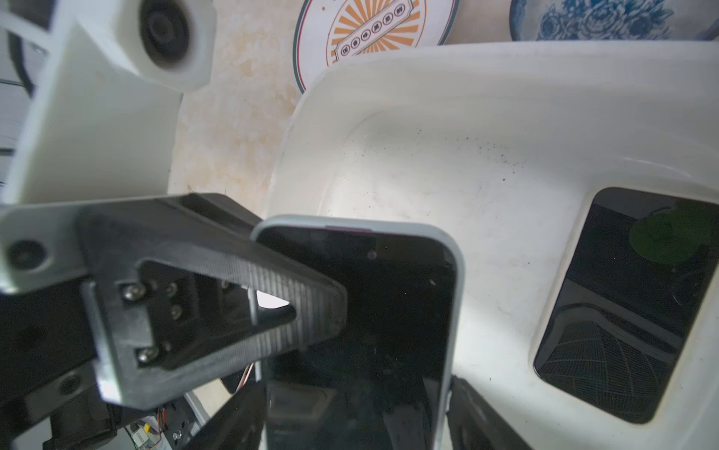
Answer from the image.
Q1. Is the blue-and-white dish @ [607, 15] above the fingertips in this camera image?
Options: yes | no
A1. yes

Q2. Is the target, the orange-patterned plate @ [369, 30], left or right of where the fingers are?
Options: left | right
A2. right

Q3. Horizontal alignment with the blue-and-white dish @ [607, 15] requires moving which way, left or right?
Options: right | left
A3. right

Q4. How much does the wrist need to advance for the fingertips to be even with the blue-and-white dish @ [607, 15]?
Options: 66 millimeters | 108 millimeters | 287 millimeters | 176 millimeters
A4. 176 millimeters

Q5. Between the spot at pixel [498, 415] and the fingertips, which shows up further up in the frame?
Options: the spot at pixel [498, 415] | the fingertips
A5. the fingertips

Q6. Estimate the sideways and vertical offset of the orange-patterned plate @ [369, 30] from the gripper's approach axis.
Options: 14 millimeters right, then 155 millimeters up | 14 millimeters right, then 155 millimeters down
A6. 14 millimeters right, then 155 millimeters up

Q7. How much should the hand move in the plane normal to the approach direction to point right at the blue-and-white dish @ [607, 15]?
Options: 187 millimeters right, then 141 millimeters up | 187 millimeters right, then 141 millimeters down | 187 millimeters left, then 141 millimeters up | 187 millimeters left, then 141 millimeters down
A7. 187 millimeters right, then 141 millimeters up

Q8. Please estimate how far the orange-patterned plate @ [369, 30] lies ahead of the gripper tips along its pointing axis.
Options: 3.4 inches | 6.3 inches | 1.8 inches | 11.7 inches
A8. 11.7 inches

